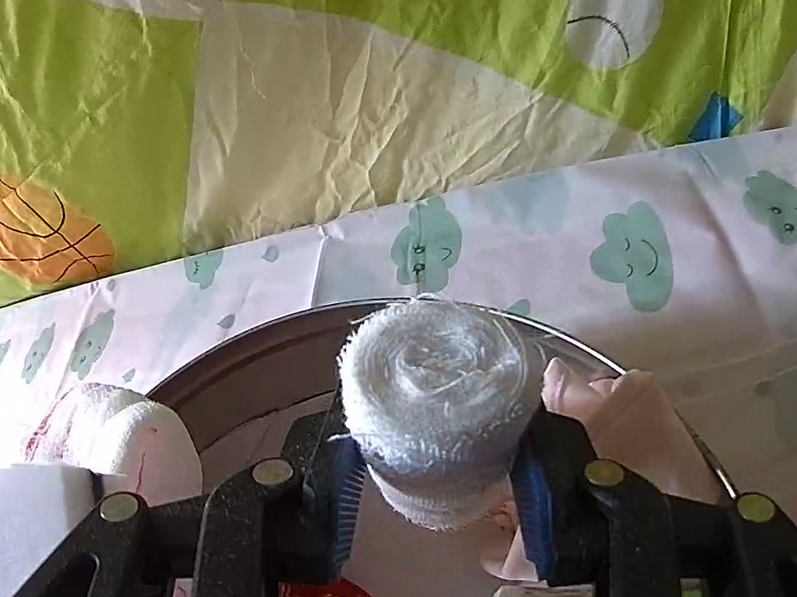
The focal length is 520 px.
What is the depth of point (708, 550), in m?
0.06
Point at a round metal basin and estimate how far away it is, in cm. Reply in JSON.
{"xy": [226, 360], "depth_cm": 21.2}
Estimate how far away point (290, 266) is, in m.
0.34
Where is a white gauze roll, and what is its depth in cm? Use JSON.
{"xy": [440, 405], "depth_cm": 8.2}
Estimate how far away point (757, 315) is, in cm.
21.1
